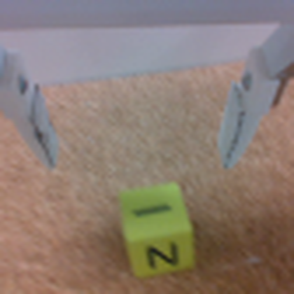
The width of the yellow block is 1.3 inches.
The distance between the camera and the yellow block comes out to 7.4 inches.
